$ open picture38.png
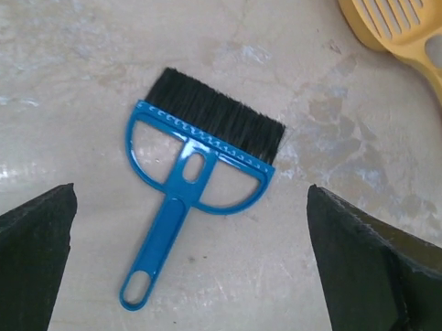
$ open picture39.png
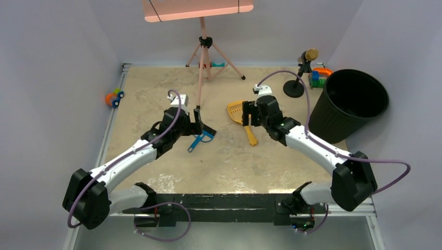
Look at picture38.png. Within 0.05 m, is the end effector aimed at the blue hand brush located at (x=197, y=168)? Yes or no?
no

